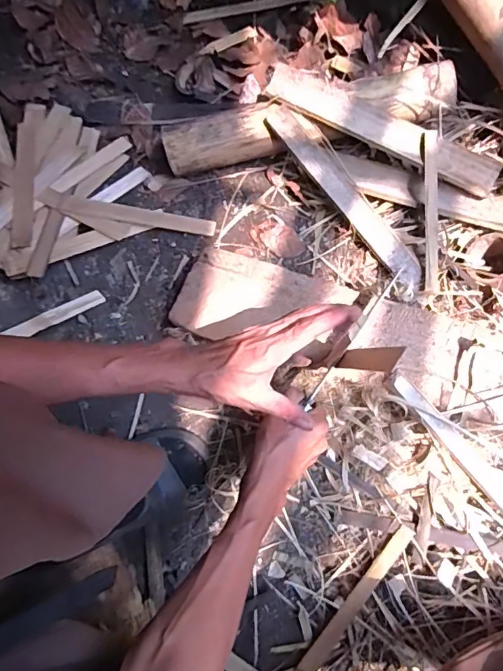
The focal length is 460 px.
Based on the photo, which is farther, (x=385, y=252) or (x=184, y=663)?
(x=385, y=252)

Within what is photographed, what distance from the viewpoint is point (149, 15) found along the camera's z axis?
3.004 ft

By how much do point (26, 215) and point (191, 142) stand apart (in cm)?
26.5

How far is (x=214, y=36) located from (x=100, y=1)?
0.24m

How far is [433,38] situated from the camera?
2.198 feet

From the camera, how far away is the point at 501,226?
0.59 meters

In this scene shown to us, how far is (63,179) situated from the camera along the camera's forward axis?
79.0cm

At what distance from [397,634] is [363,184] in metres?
0.61

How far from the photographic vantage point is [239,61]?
0.83m

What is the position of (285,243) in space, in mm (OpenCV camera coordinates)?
(61, -134, 693)

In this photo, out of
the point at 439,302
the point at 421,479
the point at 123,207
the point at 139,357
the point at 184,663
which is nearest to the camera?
the point at 184,663

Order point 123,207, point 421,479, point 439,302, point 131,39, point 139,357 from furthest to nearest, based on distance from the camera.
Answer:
1. point 131,39
2. point 123,207
3. point 439,302
4. point 421,479
5. point 139,357

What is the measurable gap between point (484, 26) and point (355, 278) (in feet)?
1.24

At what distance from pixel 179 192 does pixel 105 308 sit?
0.695 ft

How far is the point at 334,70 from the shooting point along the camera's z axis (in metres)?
0.78

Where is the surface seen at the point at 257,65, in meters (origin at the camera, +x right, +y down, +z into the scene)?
(0.025, -0.447, 0.808)

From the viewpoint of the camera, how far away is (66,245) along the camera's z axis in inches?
29.47

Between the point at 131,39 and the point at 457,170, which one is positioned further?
the point at 131,39

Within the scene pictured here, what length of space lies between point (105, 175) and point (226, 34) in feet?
1.11

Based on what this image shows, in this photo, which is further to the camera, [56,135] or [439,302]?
[56,135]

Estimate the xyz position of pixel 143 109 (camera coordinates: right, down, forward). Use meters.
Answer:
(-0.157, -0.362, 0.819)

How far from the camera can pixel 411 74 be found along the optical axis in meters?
0.66

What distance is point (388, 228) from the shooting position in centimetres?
65.1
